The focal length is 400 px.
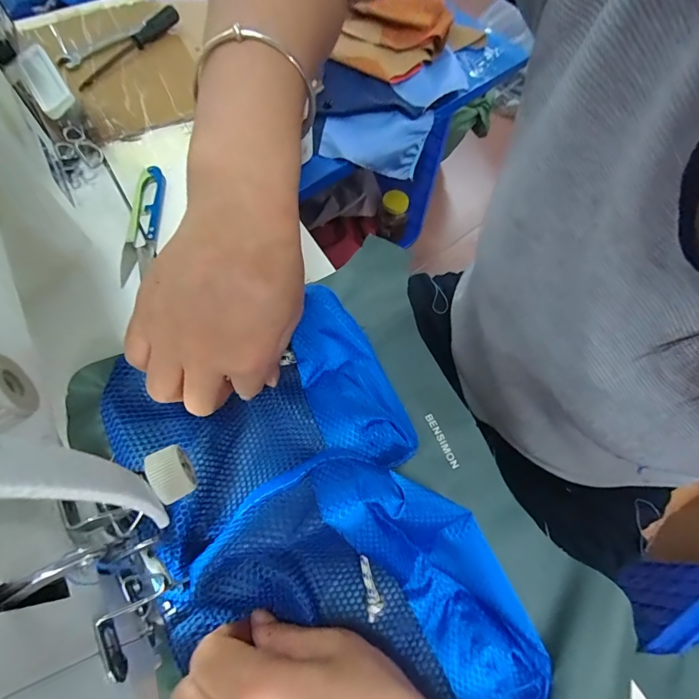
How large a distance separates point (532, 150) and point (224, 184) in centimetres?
17.0

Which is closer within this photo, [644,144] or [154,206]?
[644,144]

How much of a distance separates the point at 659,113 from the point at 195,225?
0.213 m

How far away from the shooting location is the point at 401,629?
0.766 ft

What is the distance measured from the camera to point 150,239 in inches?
13.42

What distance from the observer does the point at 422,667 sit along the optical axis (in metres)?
0.225

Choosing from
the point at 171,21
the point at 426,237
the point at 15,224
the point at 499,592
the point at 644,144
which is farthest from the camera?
the point at 426,237

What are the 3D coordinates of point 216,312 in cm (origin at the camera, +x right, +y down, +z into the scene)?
(-6.4, -1.8, 19.6)

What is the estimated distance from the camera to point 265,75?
0.660 feet

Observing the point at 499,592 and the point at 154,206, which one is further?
the point at 154,206

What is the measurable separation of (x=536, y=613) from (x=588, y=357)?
0.147 meters

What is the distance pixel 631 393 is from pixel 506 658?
15.2cm

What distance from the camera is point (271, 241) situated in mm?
197

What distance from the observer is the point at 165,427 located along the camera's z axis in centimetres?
25.5

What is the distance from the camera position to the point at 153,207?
1.160 ft

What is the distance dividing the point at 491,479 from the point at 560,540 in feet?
0.747

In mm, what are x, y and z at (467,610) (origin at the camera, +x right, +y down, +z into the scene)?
(66, 146, 224)

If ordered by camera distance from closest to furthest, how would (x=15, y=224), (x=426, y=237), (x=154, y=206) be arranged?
(x=15, y=224) → (x=154, y=206) → (x=426, y=237)

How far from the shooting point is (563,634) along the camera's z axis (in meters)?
0.215

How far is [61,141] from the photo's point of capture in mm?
373

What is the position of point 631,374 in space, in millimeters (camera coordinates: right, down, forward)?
(147, 13, 209)

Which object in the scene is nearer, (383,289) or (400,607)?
(400,607)

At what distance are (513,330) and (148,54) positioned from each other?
0.476 metres
